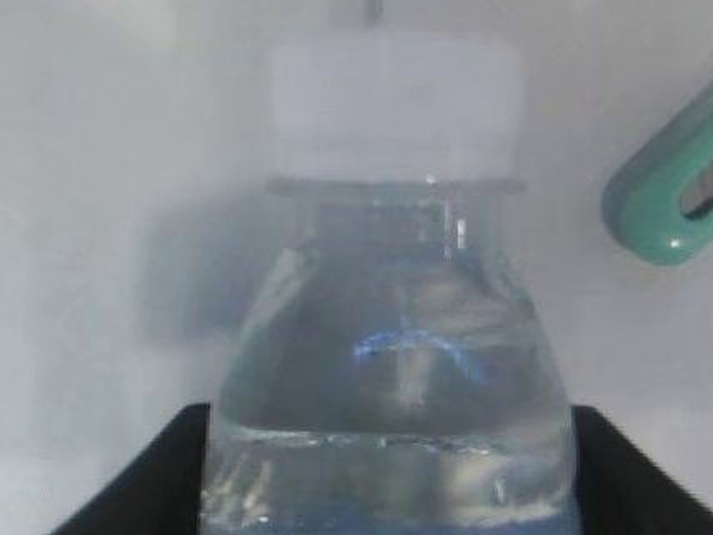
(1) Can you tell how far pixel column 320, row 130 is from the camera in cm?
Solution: 14.0 centimeters
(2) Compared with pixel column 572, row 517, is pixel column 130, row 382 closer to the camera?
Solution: No
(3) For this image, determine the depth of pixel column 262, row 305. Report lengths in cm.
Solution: 14.0 centimeters
